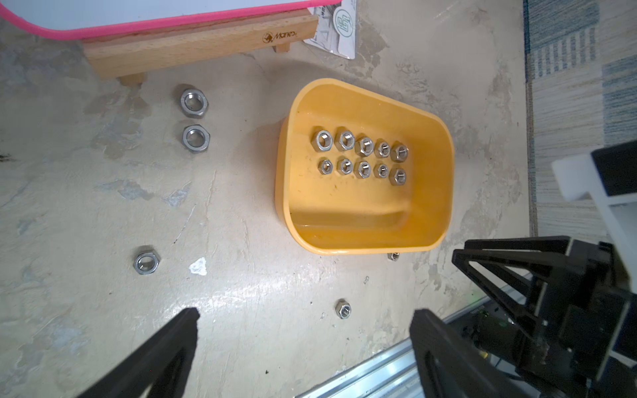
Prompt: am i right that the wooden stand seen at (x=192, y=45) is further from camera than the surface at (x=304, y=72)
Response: no

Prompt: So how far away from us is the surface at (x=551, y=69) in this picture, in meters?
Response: about 0.530 m

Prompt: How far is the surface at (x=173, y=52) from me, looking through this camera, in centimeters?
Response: about 17.0 cm

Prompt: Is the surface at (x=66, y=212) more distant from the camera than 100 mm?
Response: yes

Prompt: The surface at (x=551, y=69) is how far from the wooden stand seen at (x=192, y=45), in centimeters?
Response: about 77.7 cm

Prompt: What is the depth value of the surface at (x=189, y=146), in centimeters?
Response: about 21.4 cm

